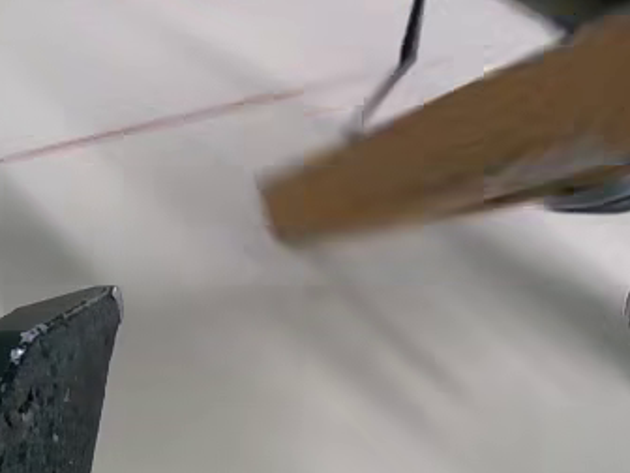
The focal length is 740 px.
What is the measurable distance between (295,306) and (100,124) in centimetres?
14.2

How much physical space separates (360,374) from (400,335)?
0.114 feet

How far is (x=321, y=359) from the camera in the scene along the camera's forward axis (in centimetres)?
30.1

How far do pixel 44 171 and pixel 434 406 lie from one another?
198 millimetres

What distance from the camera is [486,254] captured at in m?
0.404

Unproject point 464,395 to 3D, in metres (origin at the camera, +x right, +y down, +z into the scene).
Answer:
(0.063, 0.067, 0.311)

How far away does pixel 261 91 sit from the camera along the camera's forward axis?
46.1 cm

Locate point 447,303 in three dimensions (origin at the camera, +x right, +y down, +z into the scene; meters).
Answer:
(0.064, 0.032, 0.358)

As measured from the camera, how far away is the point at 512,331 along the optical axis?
359 mm

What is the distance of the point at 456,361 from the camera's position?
32.7cm

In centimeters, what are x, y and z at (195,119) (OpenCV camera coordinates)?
(-6.5, -6.4, 40.8)

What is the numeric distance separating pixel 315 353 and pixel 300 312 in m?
0.023

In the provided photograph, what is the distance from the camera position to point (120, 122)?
37.8cm

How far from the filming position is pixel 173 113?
0.404m

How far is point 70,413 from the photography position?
0.264 ft

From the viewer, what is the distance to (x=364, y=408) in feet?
0.944
